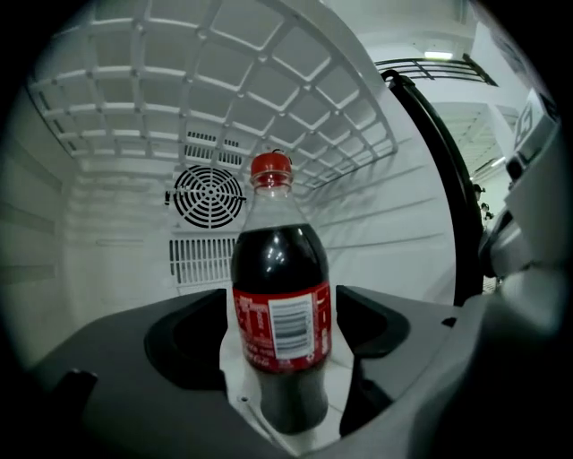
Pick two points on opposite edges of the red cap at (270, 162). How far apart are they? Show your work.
Real size ≈ 2.5 cm
Edges: (250, 165), (289, 161)
Size in pixels = √((289 - 250)² + (165 - 161)²) = 39 px
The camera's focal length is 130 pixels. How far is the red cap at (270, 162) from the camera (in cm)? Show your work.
Distance = focal length × real size / size in pixels = 130 × 2.5 / 39 = 8.3 cm
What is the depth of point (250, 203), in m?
0.179
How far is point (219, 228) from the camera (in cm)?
14.6
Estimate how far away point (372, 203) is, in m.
0.163
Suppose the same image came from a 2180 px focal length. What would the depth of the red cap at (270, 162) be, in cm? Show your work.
Distance = focal length × real size / size in pixels = 2180 × 2.5 / 39 = 139.7 cm
